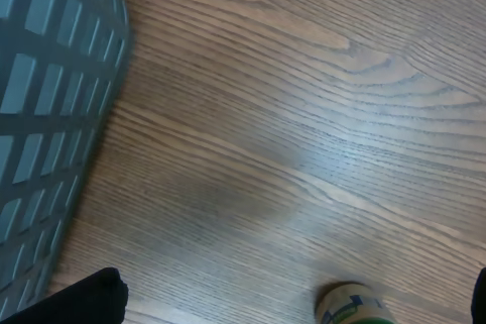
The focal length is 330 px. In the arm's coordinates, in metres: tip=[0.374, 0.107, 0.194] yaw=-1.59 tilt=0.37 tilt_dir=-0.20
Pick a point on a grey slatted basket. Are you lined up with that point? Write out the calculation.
Grey slatted basket: pixel (45, 37)
Spot straight below the gripper: (267, 188)
Error right in the image: about -0.104 m
Error up in the image: about 0.088 m
Image right, in the arm's axes = (cos(yaw), sin(yaw)) = (cos(-1.59), sin(-1.59)) = (-0.019, -1.000)
Image up, in the arm's axes = (-sin(yaw), cos(yaw)) = (1.000, -0.019)
Move = error right * image right + error up * image up = -0.104 * (-0.019, -1.000) + 0.088 * (1.000, -0.019) = (0.090, 0.102) m
Goal = tip + move = (0.374, 0.107) + (0.090, 0.102) = (0.464, 0.209) m
Length of the move = sqrt(0.090^2 + 0.102^2) = 0.136 m
Lined up (within 0.02 m)? 0.136 >= 0.02, so no
